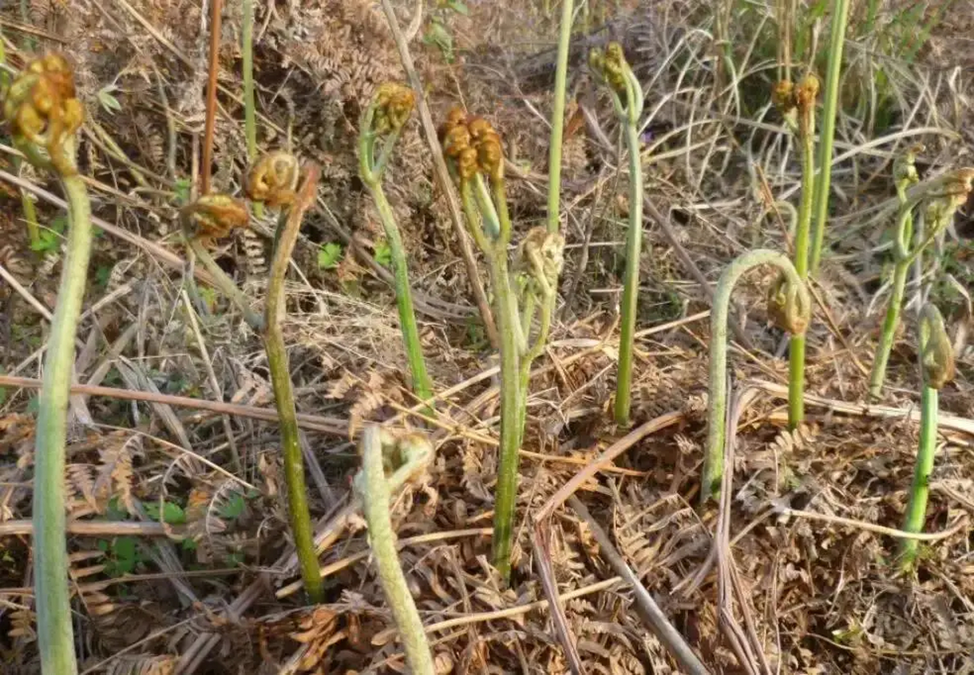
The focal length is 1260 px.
The estimated depth of the green fern stem located at (287,391) from the camera is 580 mm.
The camera is separated from the green plant sprout located at (510,311) by 590 mm.
Between the yellow-brown fern bud located at (213,216) and the surface at (861,433), the greater distance from the camera belongs to the surface at (861,433).
Seen from the camera, the surface at (686,491) lies at a depth of 746 mm.
The surface at (759,432) lies at roughly 782 mm from the camera.
The segment joining the green fern stem located at (287,391) and the yellow-brown fern bud located at (213,216) has a length of 88 mm.
The depth of the surface at (599,580) is 696 mm.
